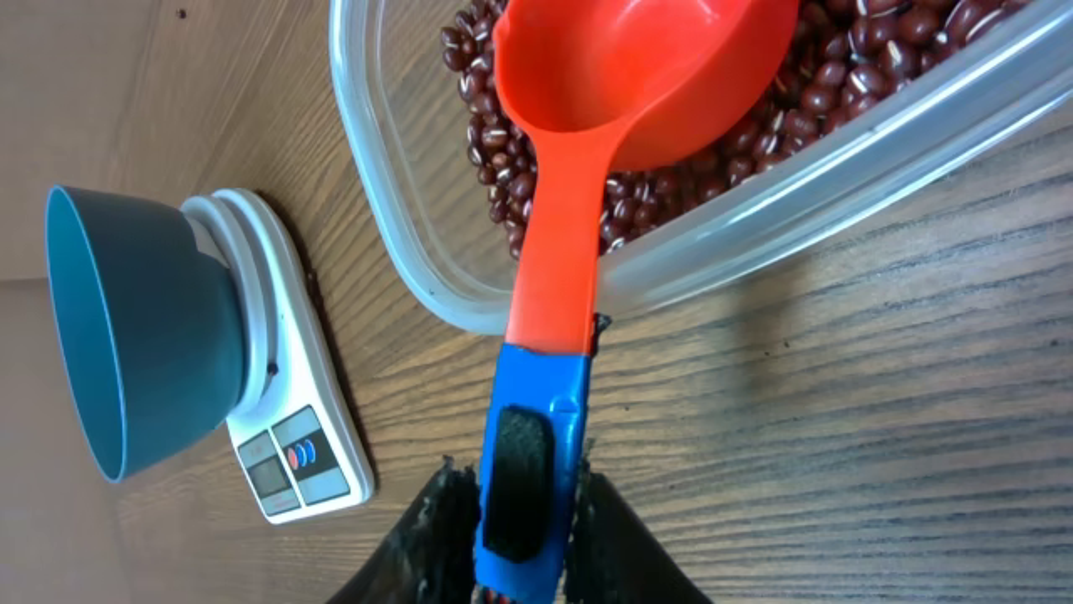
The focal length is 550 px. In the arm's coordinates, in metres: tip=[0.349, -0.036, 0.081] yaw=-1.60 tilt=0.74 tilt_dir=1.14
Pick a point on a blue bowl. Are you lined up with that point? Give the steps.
Blue bowl: at (146, 309)
Spot straight below the gripper: (730, 377)
Offset right in the image ≈ -0.248 m
Offset up in the image ≈ 0.003 m
Image right, in the arm's axes = (cos(yaw), sin(yaw)) = (cos(-1.60), sin(-1.60)) = (-0.029, -1.000)
Image up, in the arm's axes = (-sin(yaw), cos(yaw)) = (1.000, -0.029)
Move = offset right · image right + offset up · image up = -0.248 · (-0.029, -1.000) + 0.003 · (1.000, -0.029) = (0.010, 0.248) m
New position = tip + move = (0.349, -0.036) + (0.010, 0.248) = (0.359, 0.212) m
Length of the move = √(0.010² + 0.248²) = 0.248 m
Lined up (within 0.02 m)? 0.248 ≥ 0.02, so no
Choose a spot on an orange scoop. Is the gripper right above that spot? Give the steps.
Orange scoop: at (579, 89)
Spot straight below the gripper: (730, 377)
Offset right in the image ≈ -0.021 m
Offset up in the image ≈ 0.077 m
Image right, in the arm's axes = (cos(yaw), sin(yaw)) = (cos(-1.60), sin(-1.60)) = (-0.029, -1.000)
Image up, in the arm's axes = (-sin(yaw), cos(yaw)) = (1.000, -0.029)
Move = offset right · image right + offset up · image up = -0.021 · (-0.029, -1.000) + 0.077 · (1.000, -0.029) = (0.078, 0.019) m
New position = tip + move = (0.349, -0.036) + (0.078, 0.019) = (0.427, -0.017) m
Length of the move = √(0.078² + 0.019²) = 0.080 m
Lined up (within 0.02 m)? 0.080 ≥ 0.02, so no
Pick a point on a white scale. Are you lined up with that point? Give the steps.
White scale: at (299, 450)
Spot straight below the gripper: (730, 377)
Offset right in the image ≈ -0.254 m
Offset up in the image ≈ -0.095 m
Image right, in the arm's axes = (cos(yaw), sin(yaw)) = (cos(-1.60), sin(-1.60)) = (-0.029, -1.000)
Image up, in the arm's axes = (-sin(yaw), cos(yaw)) = (1.000, -0.029)
Move = offset right · image right + offset up · image up = -0.254 · (-0.029, -1.000) + (-0.095) · (1.000, -0.029) = (-0.088, 0.257) m
New position = tip + move = (0.349, -0.036) + (-0.088, 0.257) = (0.261, 0.221) m
Length of the move = √((-0.088)² + 0.257²) = 0.272 m
Lined up (within 0.02 m)? 0.272 ≥ 0.02, so no
